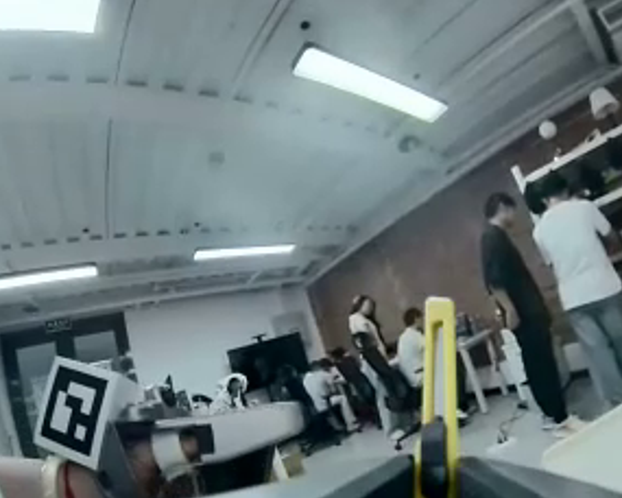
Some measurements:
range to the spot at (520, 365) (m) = 2.48
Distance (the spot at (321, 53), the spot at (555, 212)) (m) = 1.74
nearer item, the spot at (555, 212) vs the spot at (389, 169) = spot at (555, 212)
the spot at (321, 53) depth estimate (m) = 1.84
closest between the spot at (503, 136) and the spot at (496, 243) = spot at (496, 243)
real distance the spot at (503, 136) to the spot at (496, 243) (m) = 1.91
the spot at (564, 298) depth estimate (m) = 1.61
